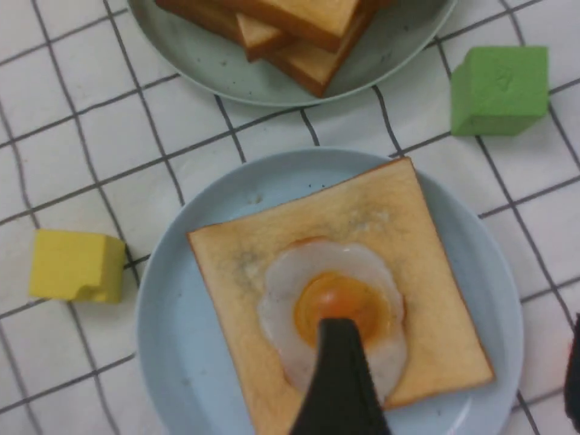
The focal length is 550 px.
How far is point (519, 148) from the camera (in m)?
0.284
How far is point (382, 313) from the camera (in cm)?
24.9
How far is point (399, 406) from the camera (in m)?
0.253
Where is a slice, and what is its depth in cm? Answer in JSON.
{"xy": [368, 212], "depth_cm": 25.8}
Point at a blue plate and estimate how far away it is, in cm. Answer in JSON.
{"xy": [188, 372], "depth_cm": 28.4}
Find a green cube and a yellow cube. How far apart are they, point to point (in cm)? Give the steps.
Green cube: at (500, 91), depth ~ 25.2 cm
Yellow cube: at (78, 258), depth ~ 26.5 cm
Gap in the image plane ~ 21.2 cm
Depth gap = 26.5 - 25.2 = 1.3 cm
Total distance = sqrt(gap in the image plane**2 + depth gap**2) = sqrt(21.2**2 + 1.3**2) = 21.2 cm
